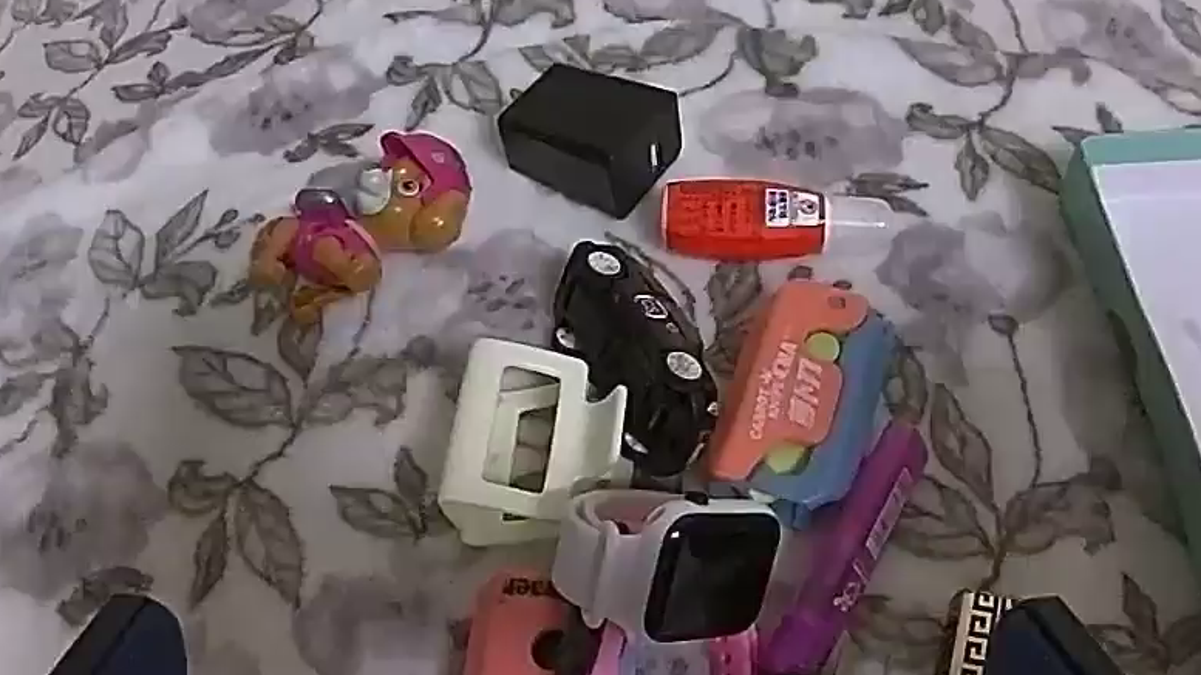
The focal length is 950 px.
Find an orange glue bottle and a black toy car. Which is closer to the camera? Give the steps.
Orange glue bottle: at (741, 213), depth ≈ 30.0 cm
Black toy car: at (631, 352), depth ≈ 26.3 cm
Depths: 26.3 < 30.0
Closer to the camera: black toy car
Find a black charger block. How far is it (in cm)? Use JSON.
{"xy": [589, 135], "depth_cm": 31.2}
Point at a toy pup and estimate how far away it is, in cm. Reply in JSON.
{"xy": [368, 223], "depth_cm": 30.7}
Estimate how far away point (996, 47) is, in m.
0.36
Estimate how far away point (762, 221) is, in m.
0.30
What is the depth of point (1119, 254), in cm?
25.6
